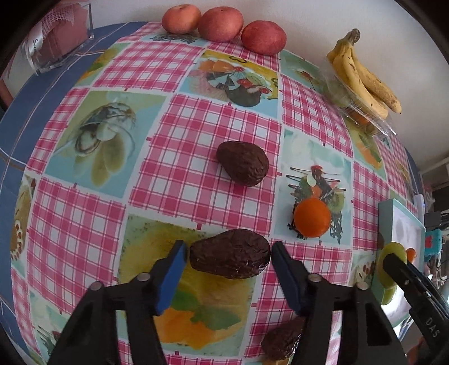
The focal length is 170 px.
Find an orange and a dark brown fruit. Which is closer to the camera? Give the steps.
Orange: pixel (312, 214), depth ≈ 13.3 cm
Dark brown fruit: pixel (234, 254), depth ≈ 10.7 cm
Comparison: 10.7 < 13.3
Closer to the camera: dark brown fruit
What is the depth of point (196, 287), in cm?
12.3
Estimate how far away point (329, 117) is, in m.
0.21
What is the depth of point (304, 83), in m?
0.23
